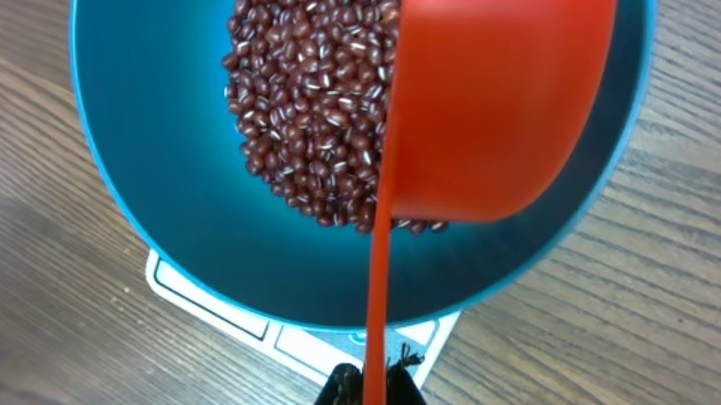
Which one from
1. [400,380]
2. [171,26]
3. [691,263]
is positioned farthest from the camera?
[691,263]

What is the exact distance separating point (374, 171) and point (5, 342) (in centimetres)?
27.2

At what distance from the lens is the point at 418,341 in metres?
0.219

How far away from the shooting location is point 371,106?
0.170 m

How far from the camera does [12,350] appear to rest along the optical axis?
301 millimetres

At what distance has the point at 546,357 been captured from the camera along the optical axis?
0.739 ft

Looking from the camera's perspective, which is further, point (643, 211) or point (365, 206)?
point (643, 211)

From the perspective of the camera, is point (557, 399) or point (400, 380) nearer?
point (400, 380)

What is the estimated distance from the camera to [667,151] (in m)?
0.206

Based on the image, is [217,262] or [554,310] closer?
[217,262]

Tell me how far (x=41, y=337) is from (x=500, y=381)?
0.876 feet

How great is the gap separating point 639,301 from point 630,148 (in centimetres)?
6.9

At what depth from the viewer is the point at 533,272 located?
0.224m

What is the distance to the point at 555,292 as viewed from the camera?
0.729 ft

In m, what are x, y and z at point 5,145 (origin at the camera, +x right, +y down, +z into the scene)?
(-0.206, -0.033, 0.290)

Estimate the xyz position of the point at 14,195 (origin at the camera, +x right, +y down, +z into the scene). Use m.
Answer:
(-0.202, -0.004, 0.291)

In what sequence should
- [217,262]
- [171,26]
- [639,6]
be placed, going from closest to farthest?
[639,6], [217,262], [171,26]

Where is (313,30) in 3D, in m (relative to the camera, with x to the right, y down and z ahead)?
(-0.017, -0.064, 0.182)

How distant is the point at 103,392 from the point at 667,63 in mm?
342

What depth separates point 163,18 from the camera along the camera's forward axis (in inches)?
7.06

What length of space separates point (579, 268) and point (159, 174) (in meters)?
0.182

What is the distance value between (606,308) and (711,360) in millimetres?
50

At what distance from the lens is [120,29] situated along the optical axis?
166 mm
